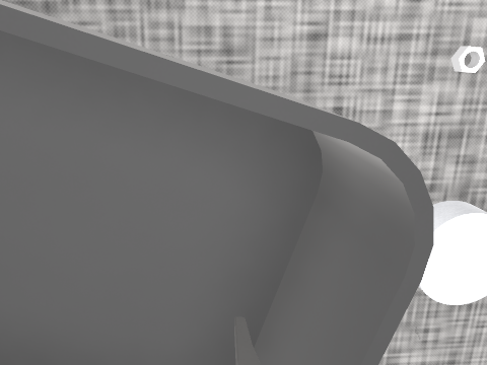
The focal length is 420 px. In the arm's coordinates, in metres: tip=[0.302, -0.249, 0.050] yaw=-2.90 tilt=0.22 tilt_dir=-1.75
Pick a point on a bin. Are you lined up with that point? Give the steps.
Bin: at (127, 203)
Spot straight below the gripper: (129, 228)
Offset right in the image ≈ 0.000 m
Offset up in the image ≈ 0.011 m
Image right, in the arm's axes = (cos(yaw), sin(yaw)) = (cos(-2.90), sin(-2.90)) = (-0.971, -0.239)
Image up, in the arm's axes = (-sin(yaw), cos(yaw)) = (0.239, -0.971)
Move = offset right * image right + offset up * image up = 0.000 * (-0.971, -0.239) + 0.011 * (0.239, -0.971) = (0.003, -0.011) m
New position = tip + move = (0.302, -0.249) + (0.003, -0.011) = (0.305, -0.260) m
Length of the move = sqrt(0.003^2 + (-0.011)^2) = 0.011 m
Lined up (within 0.02 m)? 0.011 < 0.02, so yes
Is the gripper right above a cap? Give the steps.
Cap: at (467, 253)
Spot straight below the gripper: (129, 228)
Offset right in the image ≈ 0.142 m
Offset up in the image ≈ -0.010 m
Image right, in the arm's axes = (cos(yaw), sin(yaw)) = (cos(-2.90), sin(-2.90)) = (-0.971, -0.239)
Image up, in the arm's axes = (-sin(yaw), cos(yaw)) = (0.239, -0.971)
Move = offset right * image right + offset up * image up = 0.142 * (-0.971, -0.239) + (-0.010) * (0.239, -0.971) = (-0.140, -0.024) m
New position = tip + move = (0.302, -0.249) + (-0.140, -0.024) = (0.162, -0.273) m
Length of the move = sqrt((-0.140)^2 + (-0.024)^2) = 0.142 m
Lined up (within 0.02 m)? 0.142 >= 0.02, so no
